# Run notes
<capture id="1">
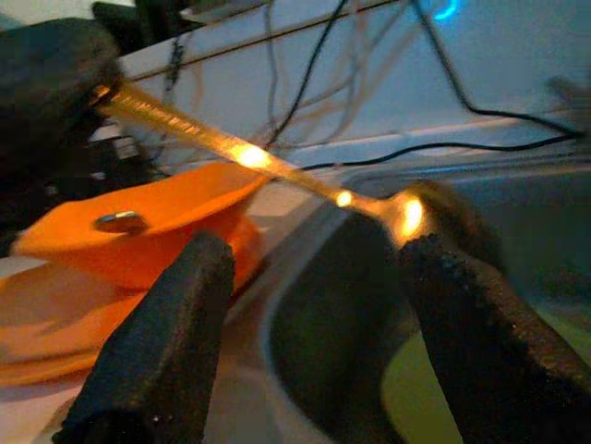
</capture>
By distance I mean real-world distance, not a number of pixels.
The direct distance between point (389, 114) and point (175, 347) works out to 47.9 cm.
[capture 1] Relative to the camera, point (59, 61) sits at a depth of 9.6 cm.
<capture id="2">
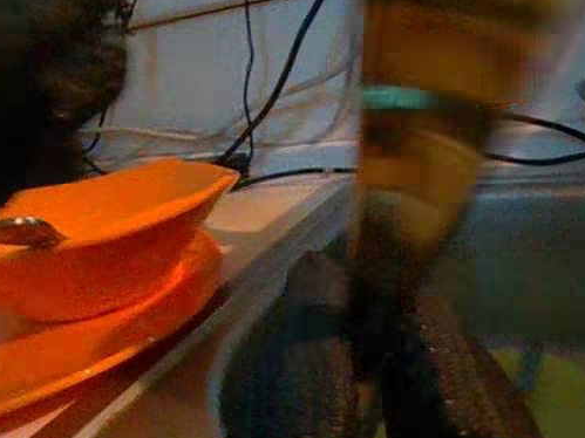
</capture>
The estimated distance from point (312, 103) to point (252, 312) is 34.3 cm.
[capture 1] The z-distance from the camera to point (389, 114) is 49.0 cm.
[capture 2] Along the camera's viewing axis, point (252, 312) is 24.2 cm out.
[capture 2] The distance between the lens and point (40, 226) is 18.7 cm.
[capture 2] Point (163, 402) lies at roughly 16.5 cm from the camera.
